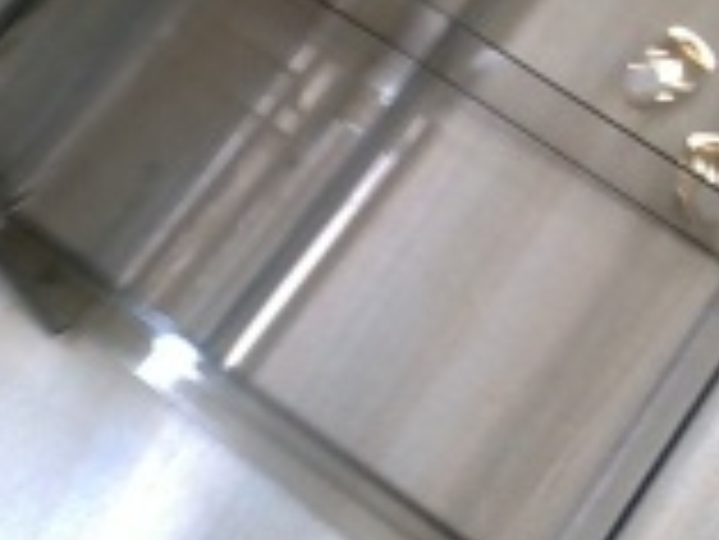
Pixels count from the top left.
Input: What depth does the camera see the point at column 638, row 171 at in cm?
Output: 19.0 centimeters
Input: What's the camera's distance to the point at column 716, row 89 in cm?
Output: 19.7 centimeters
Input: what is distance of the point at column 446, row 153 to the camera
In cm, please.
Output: 18.9 centimeters
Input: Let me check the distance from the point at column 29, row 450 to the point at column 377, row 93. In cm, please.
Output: 9.2 centimeters
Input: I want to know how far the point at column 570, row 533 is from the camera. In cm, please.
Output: 16.7 centimeters
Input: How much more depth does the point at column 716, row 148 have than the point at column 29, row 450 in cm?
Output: 2.6 centimeters
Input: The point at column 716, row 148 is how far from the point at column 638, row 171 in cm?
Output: 1.5 centimeters
